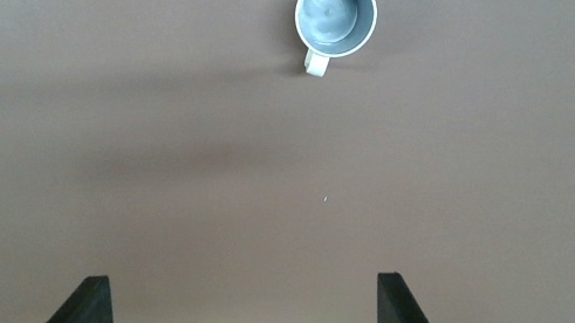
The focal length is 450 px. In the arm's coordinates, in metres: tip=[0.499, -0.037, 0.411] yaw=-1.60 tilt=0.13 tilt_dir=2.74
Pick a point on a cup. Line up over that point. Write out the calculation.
Cup: pixel (336, 6)
Where the gripper would land: (279, 85)
Error right in the image: about 0.069 m
Error up in the image: about 0.097 m
Image right, in the arm's axes = (cos(yaw), sin(yaw)) = (cos(-1.60), sin(-1.60)) = (-0.029, -1.000)
Image up, in the arm's axes = (-sin(yaw), cos(yaw)) = (1.000, -0.029)
Move = error right * image right + error up * image up = 0.069 * (-0.029, -1.000) + 0.097 * (1.000, -0.029) = (0.095, -0.072) m
Target = tip + move = (0.499, -0.037) + (0.095, -0.072) = (0.594, -0.109) m
Distance to move = sqrt(0.095^2 + (-0.072)^2) = 0.119 m
Lined up before the move (within 0.02 m)? 0.119 >= 0.02, so no
